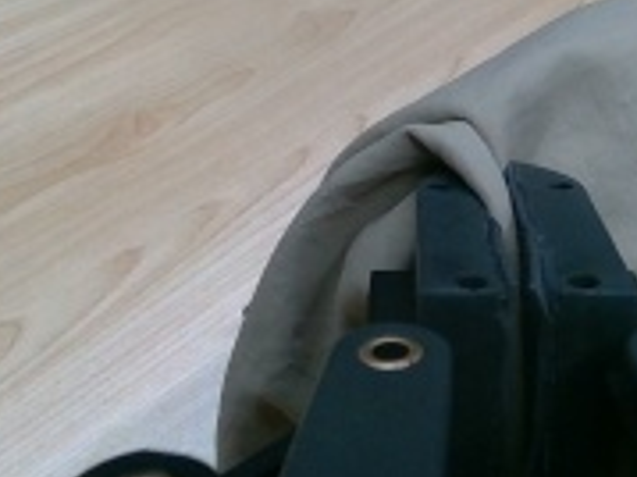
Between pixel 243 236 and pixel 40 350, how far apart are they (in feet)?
0.278

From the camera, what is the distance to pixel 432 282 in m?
0.079

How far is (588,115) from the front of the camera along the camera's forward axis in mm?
114

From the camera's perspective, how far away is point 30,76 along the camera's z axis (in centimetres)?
37.8

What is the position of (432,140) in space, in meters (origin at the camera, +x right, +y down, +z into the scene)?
(0.015, -0.013, 0.102)

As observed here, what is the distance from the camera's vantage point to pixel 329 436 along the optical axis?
2.44 inches

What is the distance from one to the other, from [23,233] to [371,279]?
0.862ft

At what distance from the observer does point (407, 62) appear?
0.381 m

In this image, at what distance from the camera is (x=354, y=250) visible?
113mm

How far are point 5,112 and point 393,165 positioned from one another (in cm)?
30.2

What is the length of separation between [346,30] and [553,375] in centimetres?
34.1

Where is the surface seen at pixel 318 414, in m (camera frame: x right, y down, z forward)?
(0.000, 0.014, 0.065)

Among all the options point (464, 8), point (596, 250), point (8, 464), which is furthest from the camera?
point (464, 8)

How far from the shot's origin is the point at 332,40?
39.1cm

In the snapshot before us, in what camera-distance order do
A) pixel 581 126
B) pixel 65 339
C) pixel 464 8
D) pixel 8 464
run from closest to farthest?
pixel 581 126 → pixel 8 464 → pixel 65 339 → pixel 464 8

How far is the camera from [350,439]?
0.061 metres

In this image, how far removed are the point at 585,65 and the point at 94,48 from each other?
320 millimetres

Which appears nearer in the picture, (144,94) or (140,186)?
(140,186)

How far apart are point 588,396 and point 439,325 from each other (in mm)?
17

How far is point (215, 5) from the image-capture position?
408 millimetres

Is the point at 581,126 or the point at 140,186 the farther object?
the point at 140,186

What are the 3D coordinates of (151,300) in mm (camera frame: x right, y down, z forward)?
(-62, 23, 306)

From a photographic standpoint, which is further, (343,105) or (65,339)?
(343,105)
